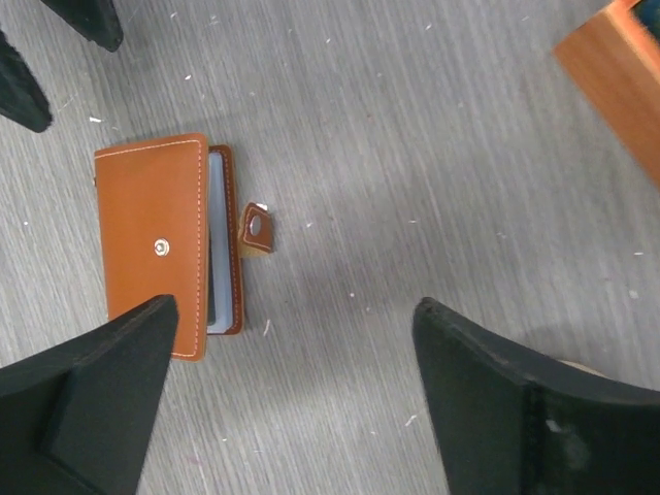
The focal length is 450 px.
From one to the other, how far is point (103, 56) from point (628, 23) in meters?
0.252

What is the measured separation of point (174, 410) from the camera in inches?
9.78

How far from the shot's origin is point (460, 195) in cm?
24.3

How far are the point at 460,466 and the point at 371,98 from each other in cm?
18.6

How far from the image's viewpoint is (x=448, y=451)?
0.385ft

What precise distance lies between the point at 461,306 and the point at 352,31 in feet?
0.519

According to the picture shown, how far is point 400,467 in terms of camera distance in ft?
0.822

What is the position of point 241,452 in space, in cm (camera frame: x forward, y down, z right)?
(25.0, 11.7, -5.0)

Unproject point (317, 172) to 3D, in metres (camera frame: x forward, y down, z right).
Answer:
(0.242, -0.040, -0.007)

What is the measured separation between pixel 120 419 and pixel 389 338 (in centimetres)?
16.8

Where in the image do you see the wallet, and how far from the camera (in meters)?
(152, 242), 0.208 meters

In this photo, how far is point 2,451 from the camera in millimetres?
60

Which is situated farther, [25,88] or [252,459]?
[252,459]

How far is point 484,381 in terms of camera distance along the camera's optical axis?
0.094 m

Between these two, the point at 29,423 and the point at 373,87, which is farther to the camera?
the point at 373,87

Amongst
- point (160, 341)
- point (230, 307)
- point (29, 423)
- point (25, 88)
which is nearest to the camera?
point (29, 423)

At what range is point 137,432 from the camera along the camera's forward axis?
11.1 cm

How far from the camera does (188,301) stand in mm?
198
